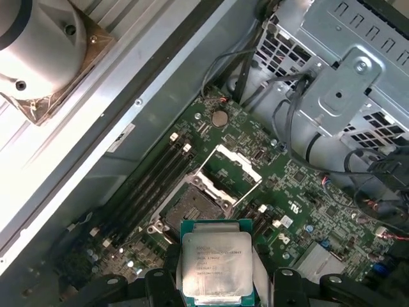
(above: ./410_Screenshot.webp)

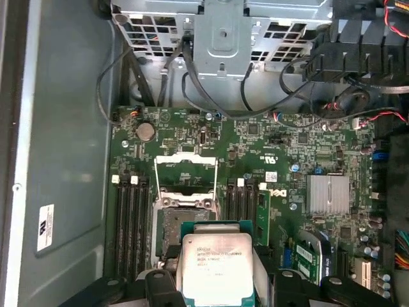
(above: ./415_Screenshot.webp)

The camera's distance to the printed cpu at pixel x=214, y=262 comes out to 6 inches.
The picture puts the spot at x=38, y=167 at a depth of 7 inches.
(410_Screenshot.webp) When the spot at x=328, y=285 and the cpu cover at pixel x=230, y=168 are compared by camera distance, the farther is the cpu cover at pixel x=230, y=168.
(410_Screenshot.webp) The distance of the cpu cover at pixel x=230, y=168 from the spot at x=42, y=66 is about 10 inches.
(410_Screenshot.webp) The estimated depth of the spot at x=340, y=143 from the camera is 13 inches.
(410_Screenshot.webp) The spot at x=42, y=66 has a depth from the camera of 12 inches.
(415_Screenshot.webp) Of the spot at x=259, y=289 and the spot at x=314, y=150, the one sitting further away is the spot at x=314, y=150.
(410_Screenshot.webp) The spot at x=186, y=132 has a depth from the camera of 13 inches.
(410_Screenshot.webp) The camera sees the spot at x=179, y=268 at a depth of 5 inches.
